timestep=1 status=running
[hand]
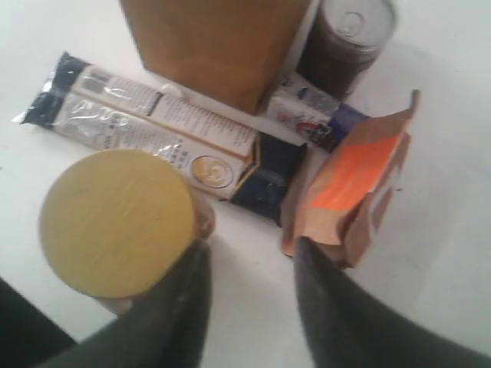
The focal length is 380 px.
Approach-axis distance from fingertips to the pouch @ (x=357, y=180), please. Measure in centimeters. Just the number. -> 14.0
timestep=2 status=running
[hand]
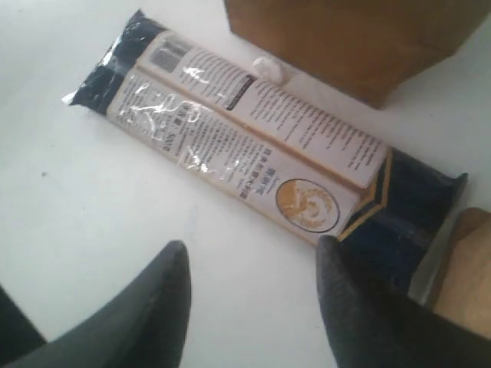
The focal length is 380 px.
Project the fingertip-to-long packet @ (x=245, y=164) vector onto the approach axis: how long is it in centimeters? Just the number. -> 15.8
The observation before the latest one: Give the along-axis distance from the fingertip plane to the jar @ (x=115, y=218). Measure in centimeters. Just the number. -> 10.5
